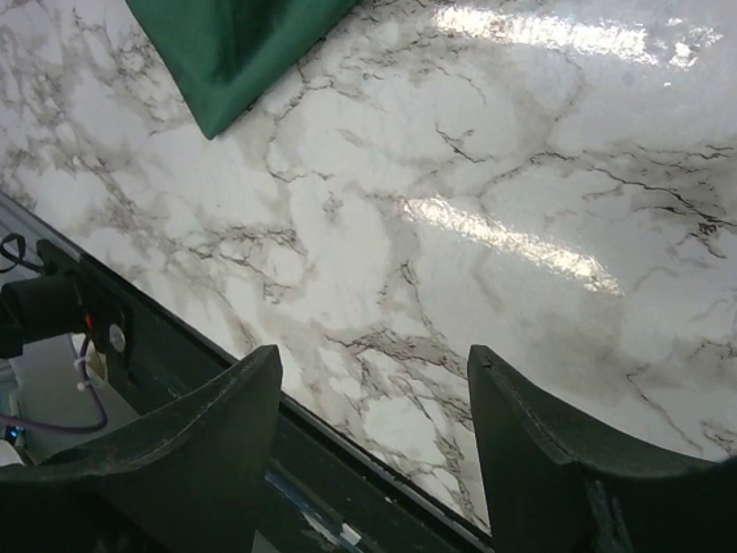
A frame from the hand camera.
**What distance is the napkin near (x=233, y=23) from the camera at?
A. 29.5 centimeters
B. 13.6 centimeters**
A. 29.5 centimeters

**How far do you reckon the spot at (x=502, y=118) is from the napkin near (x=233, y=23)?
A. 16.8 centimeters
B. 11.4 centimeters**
A. 16.8 centimeters

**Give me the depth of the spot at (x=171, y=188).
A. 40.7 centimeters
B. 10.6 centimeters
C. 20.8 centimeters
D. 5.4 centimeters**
A. 40.7 centimeters

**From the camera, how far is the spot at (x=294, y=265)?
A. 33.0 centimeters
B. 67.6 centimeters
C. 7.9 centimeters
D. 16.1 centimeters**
A. 33.0 centimeters

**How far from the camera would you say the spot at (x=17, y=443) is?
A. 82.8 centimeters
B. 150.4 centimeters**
A. 82.8 centimeters

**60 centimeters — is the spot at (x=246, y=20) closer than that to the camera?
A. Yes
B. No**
A. Yes

